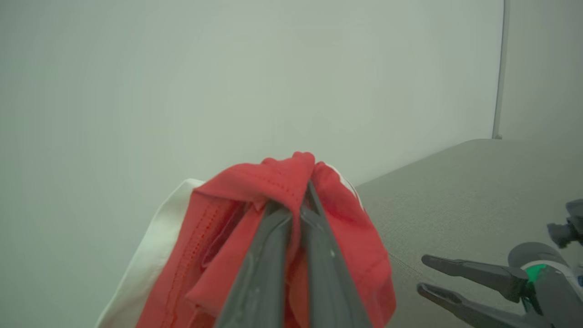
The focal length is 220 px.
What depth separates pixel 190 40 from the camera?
461 millimetres

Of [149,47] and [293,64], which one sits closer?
[149,47]

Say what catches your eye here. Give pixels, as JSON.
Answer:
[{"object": "seat", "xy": [469, 191]}, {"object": "fabric", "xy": [246, 195]}]

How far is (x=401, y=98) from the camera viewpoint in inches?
32.28

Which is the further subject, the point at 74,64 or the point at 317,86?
the point at 317,86

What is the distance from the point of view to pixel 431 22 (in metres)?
0.779

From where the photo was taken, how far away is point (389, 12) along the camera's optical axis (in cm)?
68.5

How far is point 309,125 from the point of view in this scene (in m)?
0.689

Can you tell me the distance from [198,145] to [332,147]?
0.429 metres

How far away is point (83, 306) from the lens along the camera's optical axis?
499 mm

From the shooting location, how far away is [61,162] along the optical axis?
16.15 inches

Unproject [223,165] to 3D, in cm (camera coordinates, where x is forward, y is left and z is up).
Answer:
(58.5, 18.0, 2.6)

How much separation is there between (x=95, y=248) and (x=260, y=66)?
1.886 ft

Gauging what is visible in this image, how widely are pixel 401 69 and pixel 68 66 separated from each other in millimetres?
919

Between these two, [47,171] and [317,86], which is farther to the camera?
[317,86]

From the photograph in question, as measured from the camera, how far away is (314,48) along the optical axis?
1.998 ft

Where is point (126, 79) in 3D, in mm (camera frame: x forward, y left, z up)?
(426, 329, 190)

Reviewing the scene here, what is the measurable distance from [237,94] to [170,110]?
15.8cm
